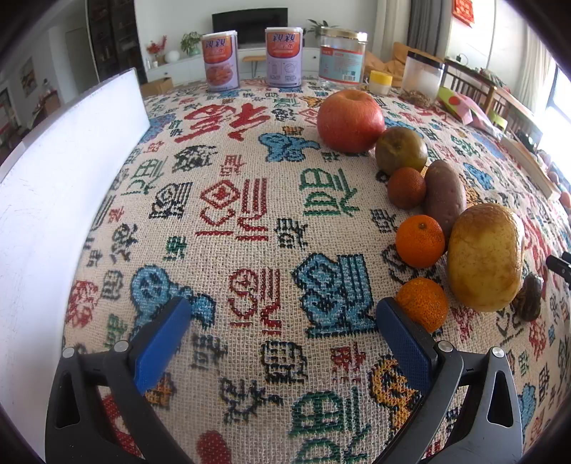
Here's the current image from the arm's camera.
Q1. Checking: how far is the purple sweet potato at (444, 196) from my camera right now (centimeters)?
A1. 12.2 centimeters

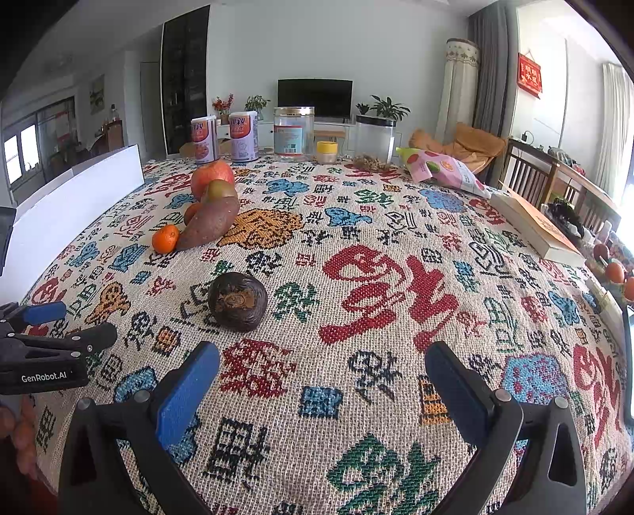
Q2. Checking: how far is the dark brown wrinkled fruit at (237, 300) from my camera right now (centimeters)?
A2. 15.3 centimeters

